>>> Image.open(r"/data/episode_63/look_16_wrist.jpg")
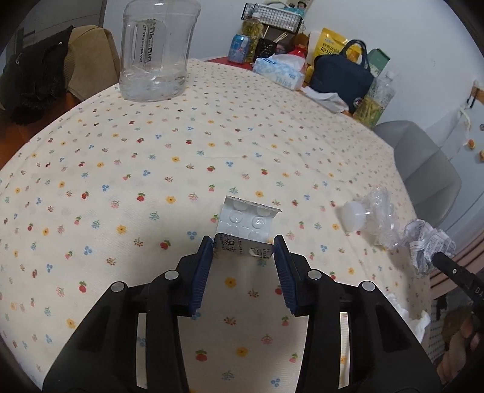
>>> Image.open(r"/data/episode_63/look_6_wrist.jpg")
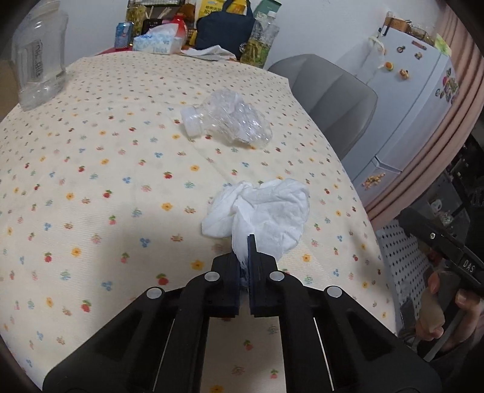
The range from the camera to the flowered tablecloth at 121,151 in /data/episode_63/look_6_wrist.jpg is 5.8 inches.
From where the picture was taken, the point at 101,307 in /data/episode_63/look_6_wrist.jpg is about 2.8 inches away.
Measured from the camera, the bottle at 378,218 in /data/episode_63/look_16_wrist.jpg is 6.1 inches away.
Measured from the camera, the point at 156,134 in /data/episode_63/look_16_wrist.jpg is 7.5 inches away.
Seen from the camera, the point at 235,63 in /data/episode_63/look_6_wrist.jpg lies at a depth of 18.1 inches.
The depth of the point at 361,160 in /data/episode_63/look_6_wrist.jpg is 38.1 inches.
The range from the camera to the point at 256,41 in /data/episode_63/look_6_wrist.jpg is 17.9 inches.
